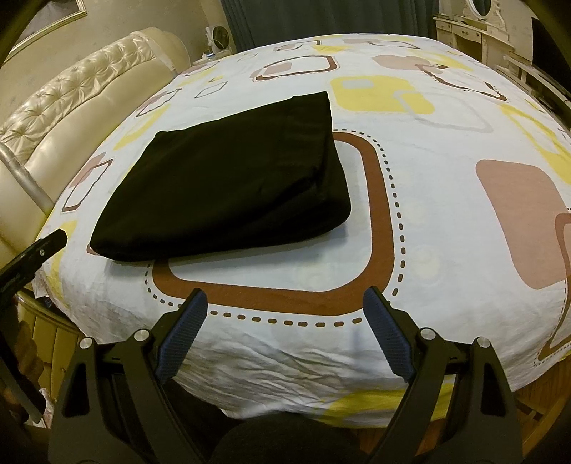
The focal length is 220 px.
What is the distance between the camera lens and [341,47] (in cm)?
64.2

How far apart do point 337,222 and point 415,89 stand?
1.240 feet

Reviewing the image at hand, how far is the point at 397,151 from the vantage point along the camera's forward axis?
0.22 m

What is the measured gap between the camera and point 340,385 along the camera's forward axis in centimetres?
12.8

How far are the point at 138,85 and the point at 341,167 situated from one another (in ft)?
4.68

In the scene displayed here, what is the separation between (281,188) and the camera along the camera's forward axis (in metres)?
0.15

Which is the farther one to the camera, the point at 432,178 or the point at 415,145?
the point at 415,145

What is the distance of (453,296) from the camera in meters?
0.12

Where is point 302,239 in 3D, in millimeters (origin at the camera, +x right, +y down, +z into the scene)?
(14, 8, 179)

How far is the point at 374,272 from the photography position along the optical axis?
0.501ft

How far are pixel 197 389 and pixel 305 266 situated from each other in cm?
19.2

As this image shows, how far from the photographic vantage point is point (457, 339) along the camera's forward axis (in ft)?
0.34

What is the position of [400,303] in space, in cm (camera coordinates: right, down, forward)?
(8.1, 5.3, 13.4)

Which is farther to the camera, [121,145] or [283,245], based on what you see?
[121,145]

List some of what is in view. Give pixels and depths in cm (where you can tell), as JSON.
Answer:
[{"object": "white dresser", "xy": [470, 32]}, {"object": "bed sheet", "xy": [428, 213], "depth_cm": 16.7}]

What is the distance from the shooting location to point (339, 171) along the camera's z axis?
0.17 m

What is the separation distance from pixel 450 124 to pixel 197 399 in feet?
1.70

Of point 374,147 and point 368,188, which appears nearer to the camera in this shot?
point 368,188
